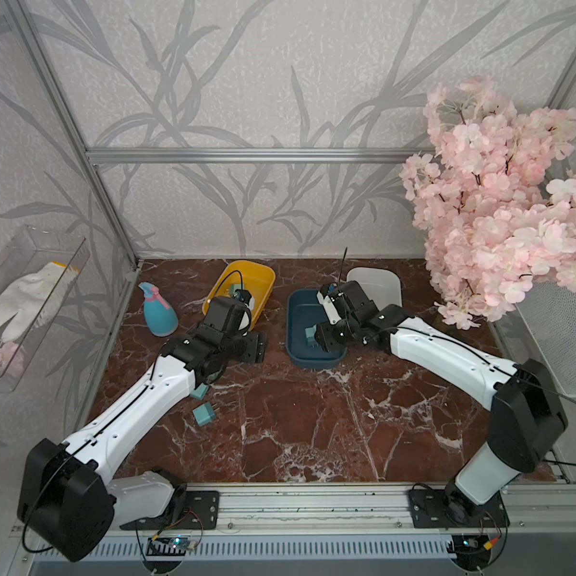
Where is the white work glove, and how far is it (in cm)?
(31, 300), 69.7 cm
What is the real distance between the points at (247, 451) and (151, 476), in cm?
24.6
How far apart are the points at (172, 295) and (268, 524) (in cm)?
70.1
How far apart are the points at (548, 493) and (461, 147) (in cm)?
78.1
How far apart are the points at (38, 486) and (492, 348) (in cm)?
106.7
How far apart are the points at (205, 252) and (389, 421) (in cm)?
80.1
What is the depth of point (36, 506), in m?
0.411
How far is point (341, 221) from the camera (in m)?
1.164
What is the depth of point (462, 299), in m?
0.653
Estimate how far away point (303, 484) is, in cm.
79.7
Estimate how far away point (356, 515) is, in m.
0.750
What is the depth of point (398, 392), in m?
0.926
